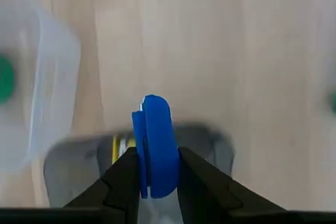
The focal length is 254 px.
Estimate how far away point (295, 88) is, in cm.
22.1
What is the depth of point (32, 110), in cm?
28.5
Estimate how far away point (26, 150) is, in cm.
29.2
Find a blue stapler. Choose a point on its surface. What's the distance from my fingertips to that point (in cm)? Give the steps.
Where the fingertips would meet: at (156, 158), depth ≈ 11.0 cm
Blue stapler: at (154, 145), depth ≈ 9.8 cm
Ahead = object depth - fingertip depth = 9.8 - 11.0 = -1.2 cm
Right of the fingertips ≈ -0.2 cm
Down from the fingertips ≈ -0.7 cm
Total distance = √(ahead² + right² + down²) = √((-1.2)² + (-0.2)² + (-0.7)²) = 1.4 cm
